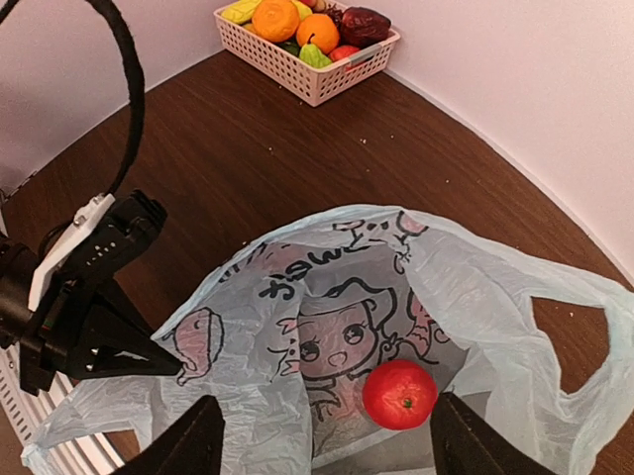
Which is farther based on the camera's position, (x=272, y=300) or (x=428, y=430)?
(x=428, y=430)

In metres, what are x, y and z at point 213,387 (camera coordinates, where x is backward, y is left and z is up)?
(-0.221, 0.080, -0.111)

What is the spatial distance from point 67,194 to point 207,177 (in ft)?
0.780

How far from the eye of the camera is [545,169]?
48.6 cm

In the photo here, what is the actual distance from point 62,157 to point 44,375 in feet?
1.540

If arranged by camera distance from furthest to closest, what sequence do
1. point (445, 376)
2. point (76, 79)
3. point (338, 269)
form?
1. point (76, 79)
2. point (445, 376)
3. point (338, 269)

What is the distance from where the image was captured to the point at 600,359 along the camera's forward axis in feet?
1.187

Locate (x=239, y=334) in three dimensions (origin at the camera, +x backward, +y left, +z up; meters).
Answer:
(-0.235, 0.061, -0.073)

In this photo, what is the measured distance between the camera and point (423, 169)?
18.88 inches

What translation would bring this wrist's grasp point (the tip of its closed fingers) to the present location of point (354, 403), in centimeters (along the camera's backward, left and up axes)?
(-24.1, -3.3, -12.7)

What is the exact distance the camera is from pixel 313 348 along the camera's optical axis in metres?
0.346

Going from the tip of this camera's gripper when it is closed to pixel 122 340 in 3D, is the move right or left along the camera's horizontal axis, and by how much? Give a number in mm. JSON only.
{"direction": "left", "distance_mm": 124}

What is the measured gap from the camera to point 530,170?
50.5 centimetres

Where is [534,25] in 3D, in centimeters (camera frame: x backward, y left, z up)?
(-34.9, -30.5, 30.2)

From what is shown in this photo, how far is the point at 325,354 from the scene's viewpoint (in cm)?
34.7

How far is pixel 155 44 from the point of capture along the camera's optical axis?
1.616 feet

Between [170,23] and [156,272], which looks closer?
[156,272]

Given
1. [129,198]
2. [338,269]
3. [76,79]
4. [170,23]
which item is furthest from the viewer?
[170,23]

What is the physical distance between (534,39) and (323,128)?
358 mm

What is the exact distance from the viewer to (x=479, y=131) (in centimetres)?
53.9

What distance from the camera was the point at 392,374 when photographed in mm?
295

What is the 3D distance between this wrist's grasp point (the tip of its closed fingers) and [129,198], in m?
0.125

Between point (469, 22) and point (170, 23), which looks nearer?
point (469, 22)

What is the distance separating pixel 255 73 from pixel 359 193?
1.007ft

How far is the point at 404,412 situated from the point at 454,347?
0.124 metres

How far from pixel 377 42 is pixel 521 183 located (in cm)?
33.6

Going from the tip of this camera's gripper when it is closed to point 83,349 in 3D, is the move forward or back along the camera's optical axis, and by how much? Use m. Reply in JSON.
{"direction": "forward", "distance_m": 0.069}
